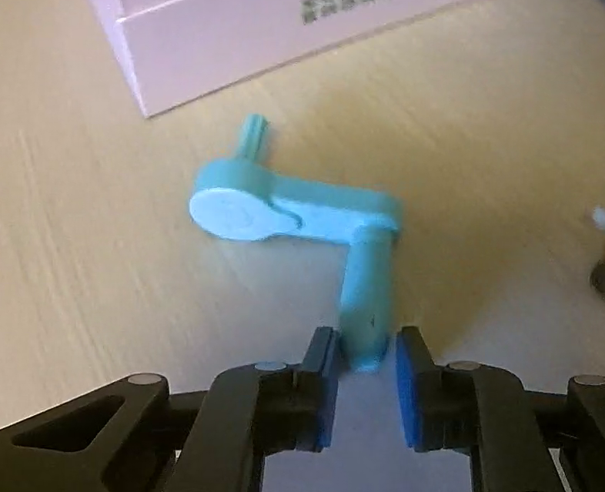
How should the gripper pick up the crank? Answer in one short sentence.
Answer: Close the jaws gently around the sides of its handle and lift it straight up.
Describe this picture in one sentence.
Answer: A teal crank-shaped object lies on a light wooden surface near a pale pink box, with the black and blue jaws of a gripper at the bottom of the view.
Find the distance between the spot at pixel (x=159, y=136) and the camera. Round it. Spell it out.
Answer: twenty-three centimetres
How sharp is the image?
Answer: Somewhat soft and slightly blurry.
